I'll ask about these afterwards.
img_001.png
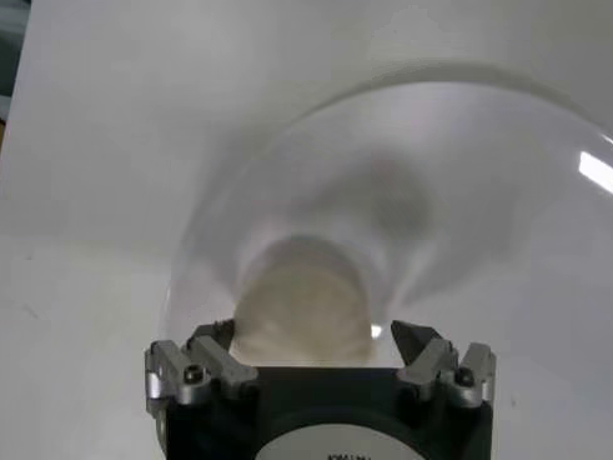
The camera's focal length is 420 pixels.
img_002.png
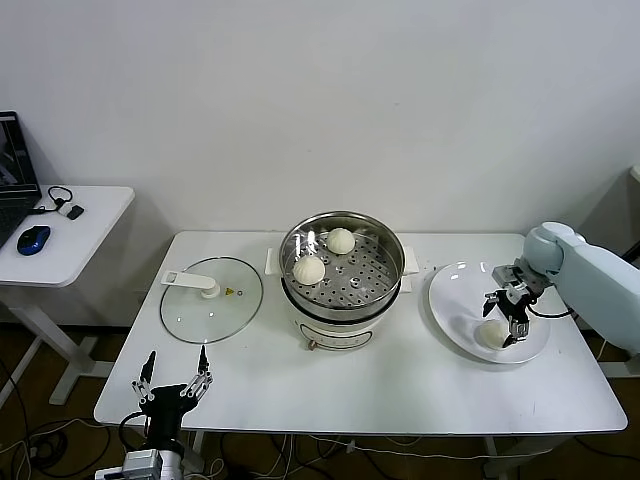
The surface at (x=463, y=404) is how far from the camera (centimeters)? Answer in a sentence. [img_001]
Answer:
The distance between the camera and the surface at (x=463, y=404) comes out to 14.9 cm.
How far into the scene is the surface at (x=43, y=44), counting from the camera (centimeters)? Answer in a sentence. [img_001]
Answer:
From the lens, the surface at (x=43, y=44) is about 26.4 cm away.
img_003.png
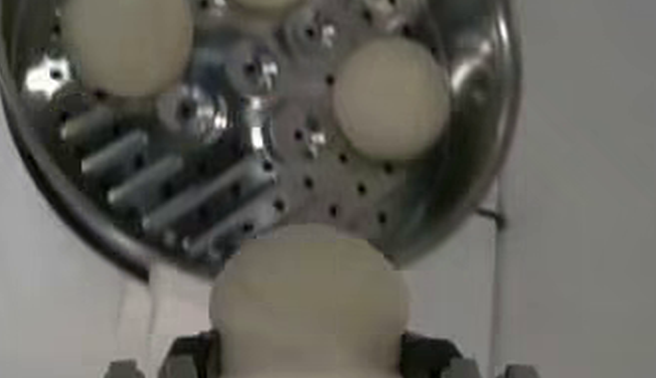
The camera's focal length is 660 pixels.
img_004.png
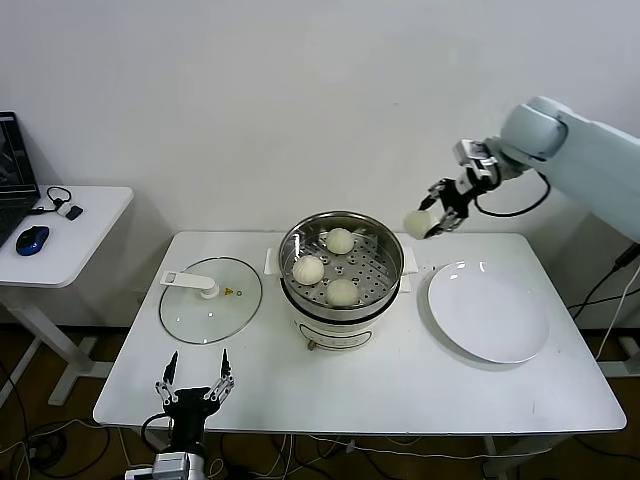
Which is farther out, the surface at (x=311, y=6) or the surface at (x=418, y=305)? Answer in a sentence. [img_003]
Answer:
For the surface at (x=311, y=6) versus the surface at (x=418, y=305), the deeper object is the surface at (x=418, y=305).
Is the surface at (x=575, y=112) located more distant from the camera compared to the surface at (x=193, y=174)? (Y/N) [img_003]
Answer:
Y
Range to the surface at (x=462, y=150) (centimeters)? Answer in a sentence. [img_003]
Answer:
The surface at (x=462, y=150) appears at a camera distance of 41.4 cm.
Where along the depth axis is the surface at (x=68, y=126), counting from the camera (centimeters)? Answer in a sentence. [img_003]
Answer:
From where the picture was taken, the surface at (x=68, y=126) is about 36.4 cm away.
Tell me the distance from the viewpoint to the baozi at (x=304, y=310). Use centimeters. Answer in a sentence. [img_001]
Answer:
Seen from the camera, the baozi at (x=304, y=310) lies at a depth of 23.9 cm.
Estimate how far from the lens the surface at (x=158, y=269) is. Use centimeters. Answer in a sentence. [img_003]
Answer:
Seen from the camera, the surface at (x=158, y=269) lies at a depth of 31.0 cm.
